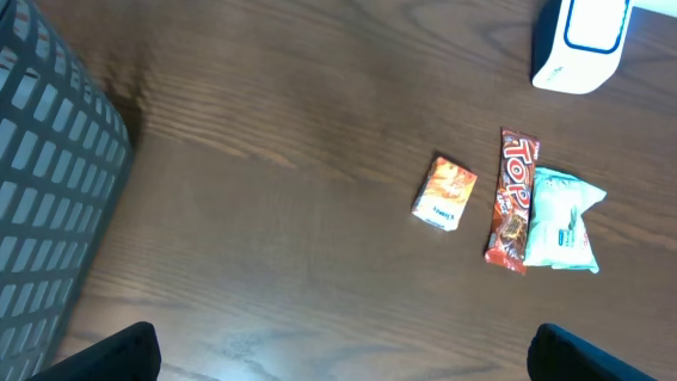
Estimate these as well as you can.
How far must the arm move sideways so the gripper is aligned with the packet at [559, 249]?
A. right: 10 in B. left: 10 in
A. right: 10 in
How far must the jaws travel forward to reach the level of the packet at [559, 249]?
A. 12 in B. 20 in
A. 12 in
